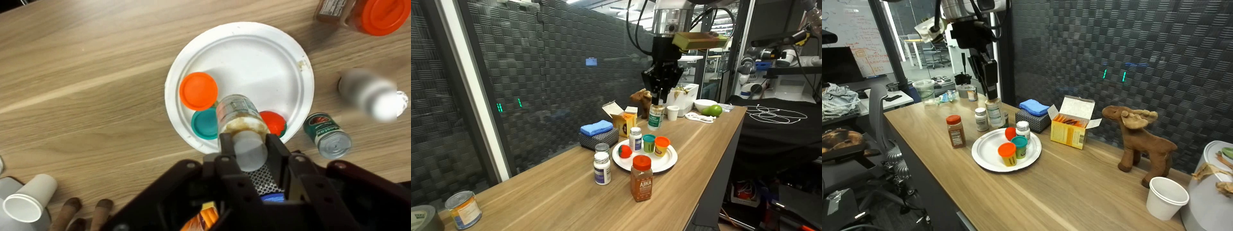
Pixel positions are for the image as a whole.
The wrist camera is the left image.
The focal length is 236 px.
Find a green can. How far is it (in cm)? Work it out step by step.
Pixel: (327, 136)
Edge pixels: (308, 117), (344, 154)
Apparent size = √((344 − 308)² + (154 − 117)²) = 52 px
Real size ≈ 7.6 cm
Distance = focal length × real size / apparent size = 236 × 7.6 / 52 = 34.5 cm
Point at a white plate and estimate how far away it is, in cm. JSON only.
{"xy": [256, 64], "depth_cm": 34.5}
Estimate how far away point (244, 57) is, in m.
0.340
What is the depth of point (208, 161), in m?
0.133
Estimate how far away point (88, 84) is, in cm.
36.8
